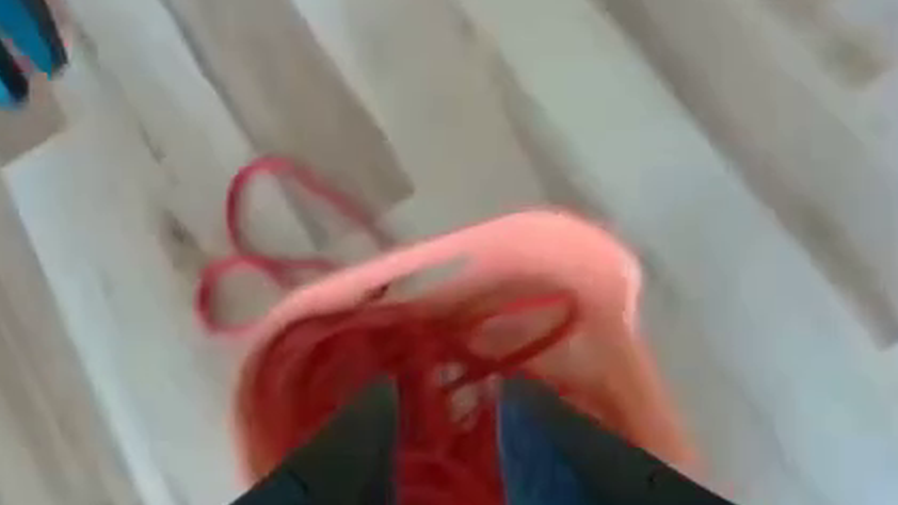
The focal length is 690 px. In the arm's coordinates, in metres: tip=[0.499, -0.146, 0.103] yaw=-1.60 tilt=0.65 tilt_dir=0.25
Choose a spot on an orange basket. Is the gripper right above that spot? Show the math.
Orange basket: pixel (538, 250)
Where the gripper would land: (500, 447)
Gap right in the image ~ 0.014 m
Gap up in the image ~ 0.061 m
Image right, in the arm's axes = (cos(yaw), sin(yaw)) = (cos(-1.60), sin(-1.60)) = (-0.029, -1.000)
Image up, in the arm's axes = (-sin(yaw), cos(yaw)) = (1.000, -0.029)
Move = gap right * image right + gap up * image up = 0.014 * (-0.029, -1.000) + 0.061 * (1.000, -0.029) = (0.061, -0.016) m
New position = tip + move = (0.499, -0.146) + (0.061, -0.016) = (0.560, -0.162) m
Distance to move = sqrt(0.061**2 + (-0.016)**2) = 0.063 m
Lined up (within 0.02 m)? 0.063 >= 0.02, so no
